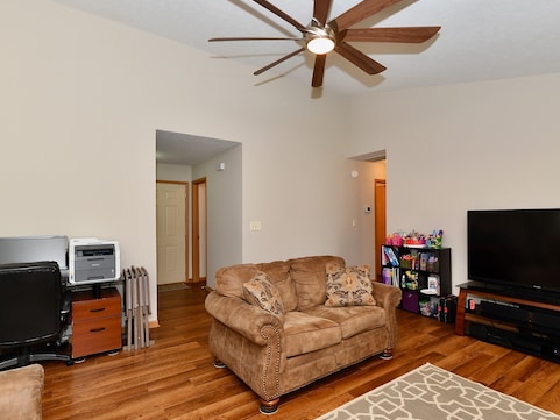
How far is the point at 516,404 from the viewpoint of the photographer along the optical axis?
2.16m

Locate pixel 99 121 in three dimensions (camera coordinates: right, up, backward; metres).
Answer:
(-1.95, 0.96, -3.67)

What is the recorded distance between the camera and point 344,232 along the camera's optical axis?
563 cm

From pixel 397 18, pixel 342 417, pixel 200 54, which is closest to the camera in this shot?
pixel 342 417

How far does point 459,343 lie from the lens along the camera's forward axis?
10.7 ft

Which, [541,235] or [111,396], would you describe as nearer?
[111,396]

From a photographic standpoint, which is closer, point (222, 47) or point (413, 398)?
point (413, 398)

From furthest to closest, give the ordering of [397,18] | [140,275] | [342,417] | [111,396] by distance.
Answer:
[140,275], [397,18], [111,396], [342,417]

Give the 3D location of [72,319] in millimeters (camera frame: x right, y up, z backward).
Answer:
(-1907, -1018, -3052)

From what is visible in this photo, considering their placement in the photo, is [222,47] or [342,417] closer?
[342,417]

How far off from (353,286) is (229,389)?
142 centimetres

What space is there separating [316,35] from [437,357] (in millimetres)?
2996

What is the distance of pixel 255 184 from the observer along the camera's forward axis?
470 cm

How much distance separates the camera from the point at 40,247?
324cm

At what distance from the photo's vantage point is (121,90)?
149 inches

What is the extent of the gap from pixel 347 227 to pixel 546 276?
9.87 ft

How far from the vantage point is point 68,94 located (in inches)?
138

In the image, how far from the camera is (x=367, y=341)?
2.75 meters

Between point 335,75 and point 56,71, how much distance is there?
3.29 m

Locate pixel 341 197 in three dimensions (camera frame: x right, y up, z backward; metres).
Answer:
(1.10, 0.22, -5.63)

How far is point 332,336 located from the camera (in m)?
2.47

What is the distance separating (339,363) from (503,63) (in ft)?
11.5

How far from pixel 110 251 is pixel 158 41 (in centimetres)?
252
